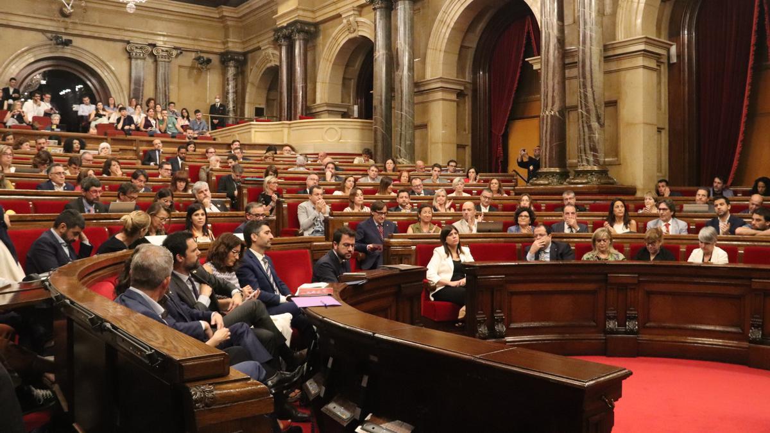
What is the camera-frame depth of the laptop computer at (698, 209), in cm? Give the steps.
Opposite edges: (682, 208), (709, 208)
True size across the view: about 29.1 cm
Size in the image = 709 - 682 = 27 px
Focal length: about 660 px
Depth = focal length * true size / size in the image = 660 * 29.1 / 27 = 711.3 cm
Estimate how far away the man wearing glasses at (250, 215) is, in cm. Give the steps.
Opposite edges: (234, 232), (267, 212)
True size across the view: about 31.5 cm
Size in the image = sqrt((267 - 234)^2 + (232 - 212)^2) = 39 px
Depth = focal length * true size / size in the image = 660 * 31.5 / 39 = 533.1 cm
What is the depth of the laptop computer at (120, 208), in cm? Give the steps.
Opposite edges: (108, 207), (136, 207)
True size across the view: about 22.8 cm
Size in the image = 136 - 108 = 28 px
Depth = focal length * true size / size in the image = 660 * 22.8 / 28 = 537.4 cm
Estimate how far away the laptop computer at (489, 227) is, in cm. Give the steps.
Opposite edges: (476, 227), (503, 226)
True size across the view: about 23.7 cm
Size in the image = sqrt((503 - 476)^2 + (227 - 226)^2) = 27 px
Depth = focal length * true size / size in the image = 660 * 23.7 / 27 = 579.3 cm
